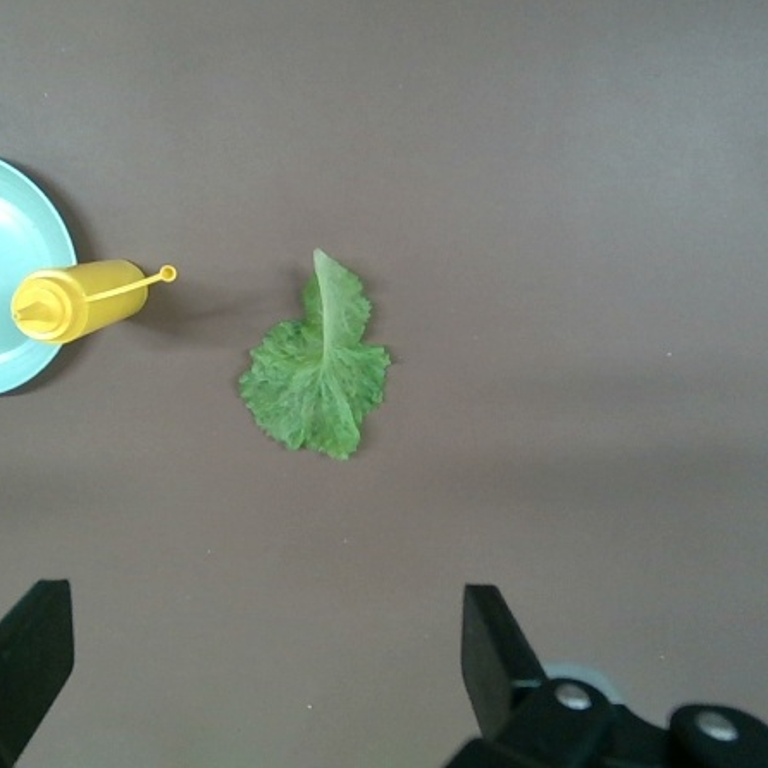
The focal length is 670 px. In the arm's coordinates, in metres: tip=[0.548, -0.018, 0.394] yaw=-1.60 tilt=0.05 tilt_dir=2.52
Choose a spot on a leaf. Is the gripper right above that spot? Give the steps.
Leaf: pixel (315, 379)
Spot straight below the gripper: (313, 355)
Error right in the picture: about 0.002 m
Error up in the picture: about -0.020 m
Picture right, in the arm's axes = (cos(yaw), sin(yaw)) = (cos(-1.60), sin(-1.60)) = (-0.029, -1.000)
Picture up, in the arm's axes = (-sin(yaw), cos(yaw)) = (1.000, -0.029)
Move = error right * picture right + error up * picture up = 0.002 * (-0.029, -1.000) + (-0.020) * (1.000, -0.029) = (-0.020, -0.001) m
Target = tip + move = (0.548, -0.018) + (-0.020, -0.001) = (0.528, -0.019) m
Length of the move = sqrt((-0.020)^2 + (-0.001)^2) = 0.02002 m
Lined up (within 0.02 m)? 0.02002 >= 0.02, so no
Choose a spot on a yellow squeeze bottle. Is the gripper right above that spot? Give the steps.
Yellow squeeze bottle: pixel (59, 303)
Spot straight below the gripper: (313, 355)
Error right in the picture: about -0.149 m
Error up in the picture: about 0.056 m
Picture right, in the arm's axes = (cos(yaw), sin(yaw)) = (cos(-1.60), sin(-1.60)) = (-0.029, -1.000)
Picture up, in the arm's axes = (-sin(yaw), cos(yaw)) = (1.000, -0.029)
Move = error right * picture right + error up * picture up = -0.149 * (-0.029, -1.000) + 0.056 * (1.000, -0.029) = (0.060, 0.147) m
Target = tip + move = (0.548, -0.018) + (0.060, 0.147) = (0.608, 0.129) m
Length of the move = sqrt(0.060^2 + 0.147^2) = 0.159 m
Lined up (within 0.02 m)? 0.159 >= 0.02, so no
